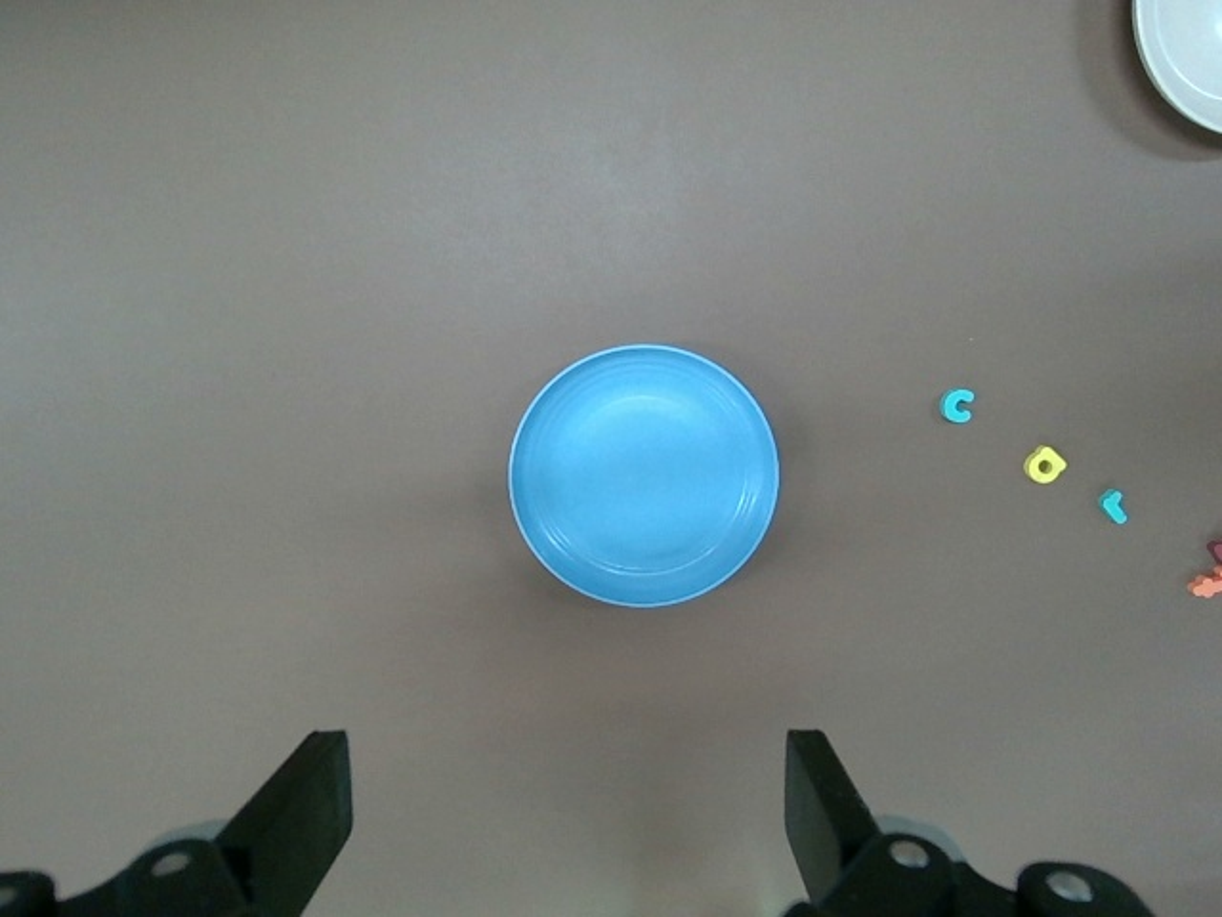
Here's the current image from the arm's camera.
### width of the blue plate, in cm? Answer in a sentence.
It measures about 19.7 cm.

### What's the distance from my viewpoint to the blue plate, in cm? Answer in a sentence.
It's about 55.5 cm away.

